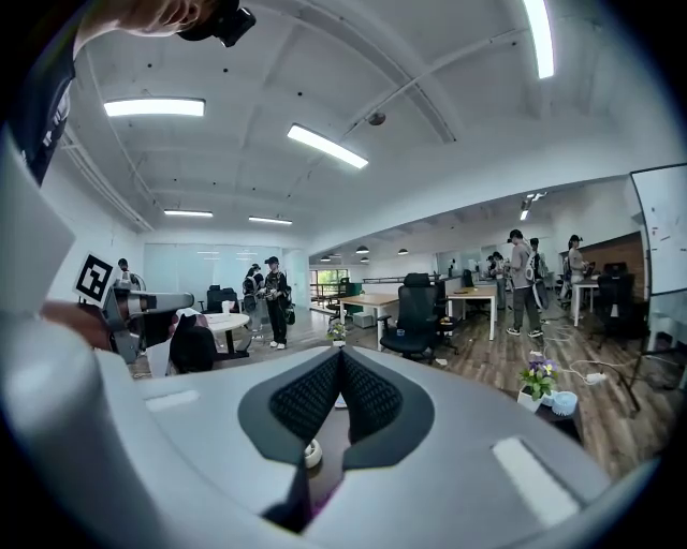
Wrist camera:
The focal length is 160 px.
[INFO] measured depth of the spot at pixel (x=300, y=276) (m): 5.95
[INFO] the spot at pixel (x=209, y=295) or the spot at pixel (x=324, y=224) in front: spot at pixel (x=209, y=295)
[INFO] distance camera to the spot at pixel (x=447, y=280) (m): 2.56
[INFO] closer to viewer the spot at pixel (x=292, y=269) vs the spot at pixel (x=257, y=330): spot at pixel (x=257, y=330)
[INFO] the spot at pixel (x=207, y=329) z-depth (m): 0.73
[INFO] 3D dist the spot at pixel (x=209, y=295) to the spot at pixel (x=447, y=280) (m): 5.68
